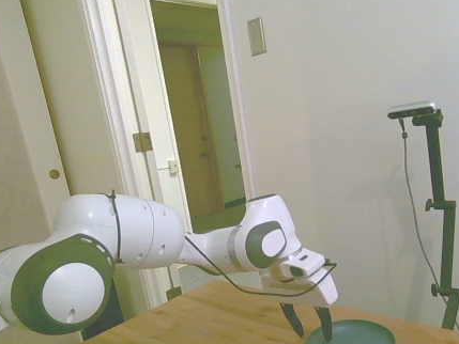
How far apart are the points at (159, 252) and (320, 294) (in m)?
0.366
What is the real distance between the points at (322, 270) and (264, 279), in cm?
16.5
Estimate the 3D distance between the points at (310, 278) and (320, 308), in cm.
8.3
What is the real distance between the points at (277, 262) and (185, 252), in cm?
19.3
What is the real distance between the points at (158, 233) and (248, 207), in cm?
27.4
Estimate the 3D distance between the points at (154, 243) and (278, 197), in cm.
33.5
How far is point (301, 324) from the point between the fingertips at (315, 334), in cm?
4.5
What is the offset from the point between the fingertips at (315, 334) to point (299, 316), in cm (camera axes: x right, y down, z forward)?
-3.5, -3.7, 2.4
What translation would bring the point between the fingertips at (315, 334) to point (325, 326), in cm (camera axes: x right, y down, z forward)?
1.8, -3.2, -5.4
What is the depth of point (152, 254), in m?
0.608
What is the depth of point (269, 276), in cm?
95.8
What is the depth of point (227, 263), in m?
0.820
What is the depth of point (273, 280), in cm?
95.4
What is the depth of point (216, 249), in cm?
82.7
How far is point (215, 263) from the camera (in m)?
0.838
